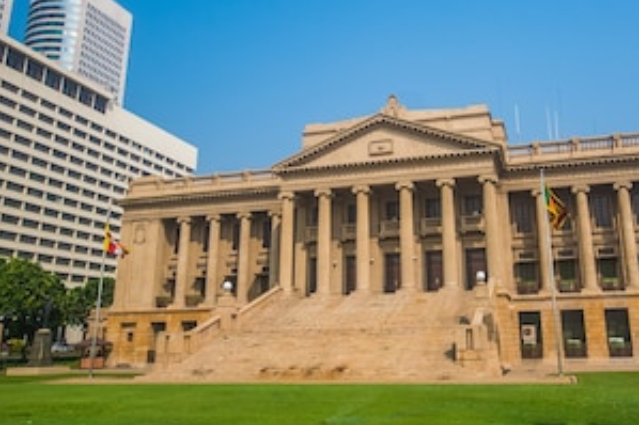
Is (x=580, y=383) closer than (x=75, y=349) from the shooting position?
Yes

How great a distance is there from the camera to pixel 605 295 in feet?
126

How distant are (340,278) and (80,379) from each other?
18.8 meters

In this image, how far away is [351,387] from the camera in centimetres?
2261

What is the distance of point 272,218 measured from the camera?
51.3 m

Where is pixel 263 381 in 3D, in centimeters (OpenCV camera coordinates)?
(-225, 738, 2759)

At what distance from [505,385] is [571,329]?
67.4 feet

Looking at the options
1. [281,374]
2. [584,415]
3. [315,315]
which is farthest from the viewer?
[315,315]

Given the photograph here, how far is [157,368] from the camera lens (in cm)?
3177

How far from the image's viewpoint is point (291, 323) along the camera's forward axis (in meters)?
36.0

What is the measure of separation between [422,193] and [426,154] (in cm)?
411

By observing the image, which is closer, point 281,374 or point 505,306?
point 281,374

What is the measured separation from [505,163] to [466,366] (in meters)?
20.3

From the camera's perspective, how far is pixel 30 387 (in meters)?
26.2

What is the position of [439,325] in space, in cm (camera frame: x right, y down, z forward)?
(639, 590, 3146)

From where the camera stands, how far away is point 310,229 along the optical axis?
46.9 meters

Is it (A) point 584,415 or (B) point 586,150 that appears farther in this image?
(B) point 586,150

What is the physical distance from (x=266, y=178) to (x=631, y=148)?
1153 inches

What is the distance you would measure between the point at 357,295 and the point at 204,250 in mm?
20106

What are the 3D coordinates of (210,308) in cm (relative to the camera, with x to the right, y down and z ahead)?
(-838, 763, 5059)

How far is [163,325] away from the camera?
173 ft

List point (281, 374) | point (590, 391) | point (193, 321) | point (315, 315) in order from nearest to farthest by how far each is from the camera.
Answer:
point (590, 391) < point (281, 374) < point (315, 315) < point (193, 321)

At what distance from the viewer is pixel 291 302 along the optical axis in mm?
41054
